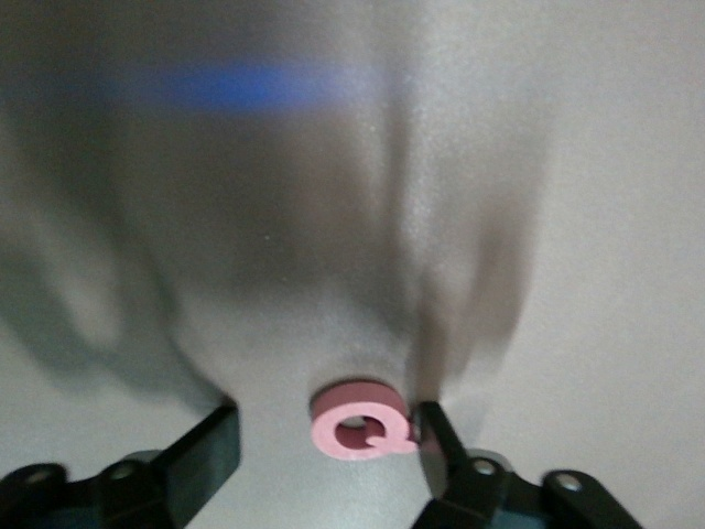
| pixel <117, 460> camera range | 15.5 centimetres. |
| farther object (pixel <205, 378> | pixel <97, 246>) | Pixel <205, 378>. |
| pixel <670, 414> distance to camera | 15.6 centimetres. |
